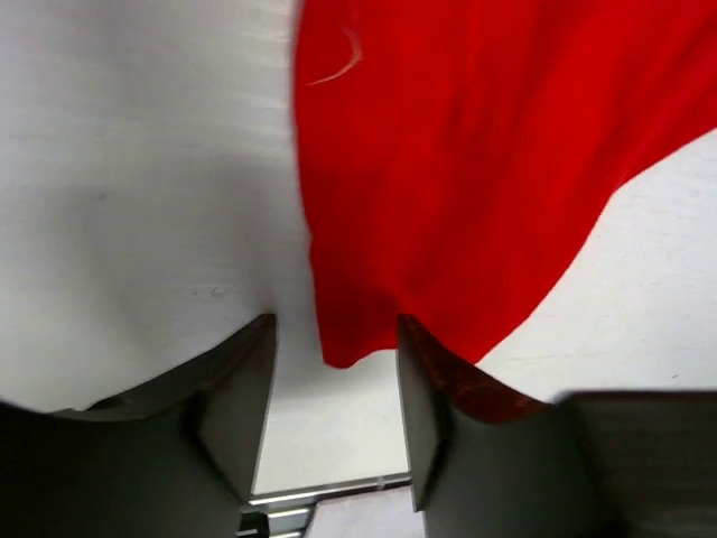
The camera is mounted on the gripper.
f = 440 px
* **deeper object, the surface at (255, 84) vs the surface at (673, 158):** the surface at (673, 158)
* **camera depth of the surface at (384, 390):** 194 mm
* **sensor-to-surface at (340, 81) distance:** 107 mm
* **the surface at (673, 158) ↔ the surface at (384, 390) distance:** 142 mm
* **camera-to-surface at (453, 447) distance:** 65 mm
